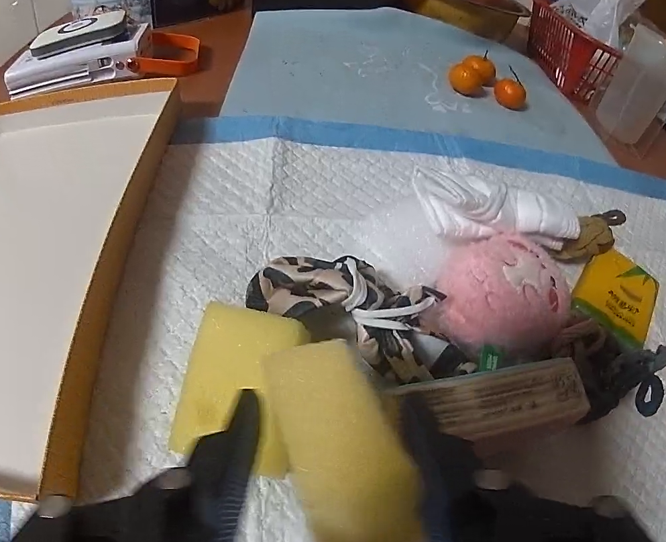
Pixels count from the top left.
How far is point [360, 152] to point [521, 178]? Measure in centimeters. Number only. 13.1
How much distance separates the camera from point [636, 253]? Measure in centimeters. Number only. 27.0
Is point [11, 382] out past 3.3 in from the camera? Yes.
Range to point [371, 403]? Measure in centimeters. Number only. 10.6
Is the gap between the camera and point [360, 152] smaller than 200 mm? No.
